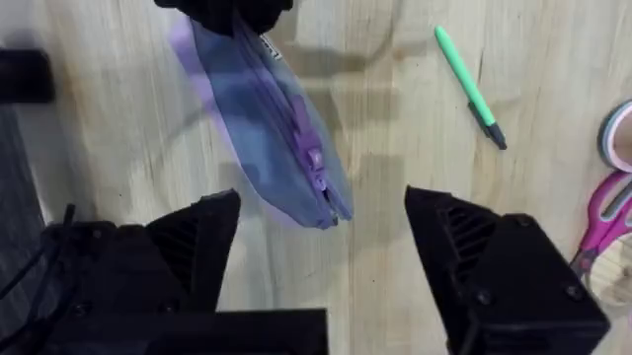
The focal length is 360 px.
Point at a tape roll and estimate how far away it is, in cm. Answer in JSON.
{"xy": [616, 133], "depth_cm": 37.6}
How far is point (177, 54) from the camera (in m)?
0.316
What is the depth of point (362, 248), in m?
0.407
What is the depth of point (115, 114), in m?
0.345
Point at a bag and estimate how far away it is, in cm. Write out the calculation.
Pixel: (265, 126)
Edges: (215, 34), (332, 226)
Size in pixels = √((332 - 215)² + (226 - 34)²) = 225 px
True size ≈ 17.4 cm
Distance = focal length × true size / size in pixels = 360 × 17.4 / 225 = 27.8 cm
